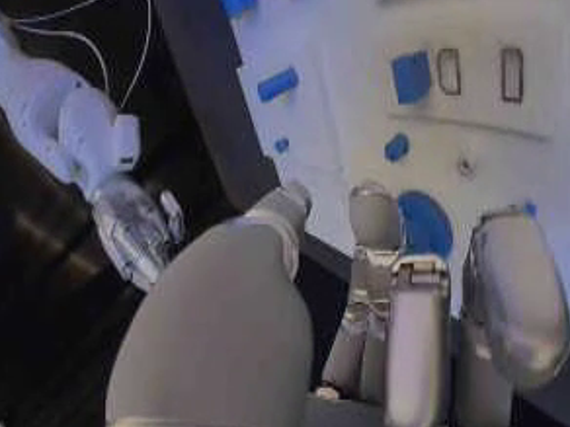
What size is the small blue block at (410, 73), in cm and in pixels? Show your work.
Actual size: about 2.3 cm
Opposite edges: (409, 56), (414, 104)
Size in the image = sqrt((414 - 409)^2 + (104 - 56)^2) = 48 px
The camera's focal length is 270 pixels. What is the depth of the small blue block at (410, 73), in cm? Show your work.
Distance = focal length * actual size / size in the image = 270 * 2.3 / 48 = 12.9 cm
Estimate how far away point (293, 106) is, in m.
0.26
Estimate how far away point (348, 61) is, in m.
0.19
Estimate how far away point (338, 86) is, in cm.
21.0
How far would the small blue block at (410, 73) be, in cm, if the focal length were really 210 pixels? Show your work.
Distance = focal length * actual size / size in the image = 210 * 2.3 / 48 = 10.1 cm
